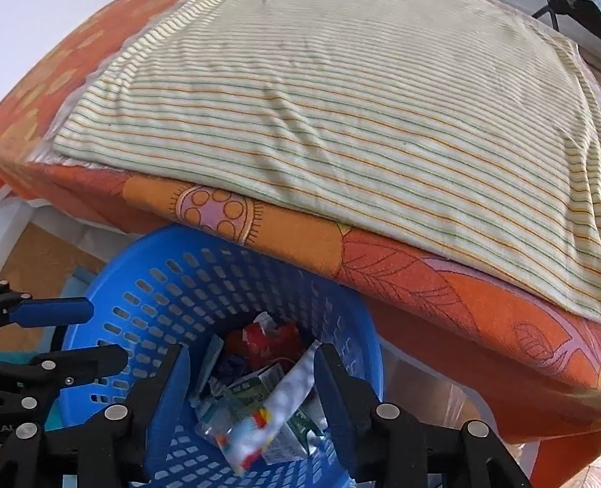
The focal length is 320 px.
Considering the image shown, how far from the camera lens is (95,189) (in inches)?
8.30

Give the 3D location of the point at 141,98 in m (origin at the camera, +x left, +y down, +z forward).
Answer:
(0.140, -0.138, 0.242)

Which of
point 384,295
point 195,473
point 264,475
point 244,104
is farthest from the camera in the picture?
point 264,475

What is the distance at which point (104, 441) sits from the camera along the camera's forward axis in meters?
0.05

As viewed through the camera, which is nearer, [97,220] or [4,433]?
[4,433]

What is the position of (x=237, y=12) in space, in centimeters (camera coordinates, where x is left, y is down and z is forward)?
(6.3, -28.6, 30.5)

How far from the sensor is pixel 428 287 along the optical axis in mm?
152

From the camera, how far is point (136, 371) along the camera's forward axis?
28.1cm

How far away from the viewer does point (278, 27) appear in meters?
0.27

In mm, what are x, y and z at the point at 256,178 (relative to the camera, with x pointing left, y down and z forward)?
(26, -40, 186)

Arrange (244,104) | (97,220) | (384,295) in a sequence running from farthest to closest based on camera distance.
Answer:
(97,220)
(244,104)
(384,295)

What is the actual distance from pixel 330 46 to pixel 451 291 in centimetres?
22.4

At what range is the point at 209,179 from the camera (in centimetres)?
18.6

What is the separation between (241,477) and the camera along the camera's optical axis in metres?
0.27

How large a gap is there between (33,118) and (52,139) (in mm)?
152

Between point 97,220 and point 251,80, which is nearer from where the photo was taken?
point 251,80

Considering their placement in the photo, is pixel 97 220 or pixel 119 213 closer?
pixel 119 213

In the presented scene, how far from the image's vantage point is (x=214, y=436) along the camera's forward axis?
314mm

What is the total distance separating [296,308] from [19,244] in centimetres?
81.3

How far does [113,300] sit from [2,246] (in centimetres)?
73.3

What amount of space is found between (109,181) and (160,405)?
0.20 meters

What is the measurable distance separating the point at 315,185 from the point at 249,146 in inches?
2.13

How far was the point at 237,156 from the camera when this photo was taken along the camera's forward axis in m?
0.20
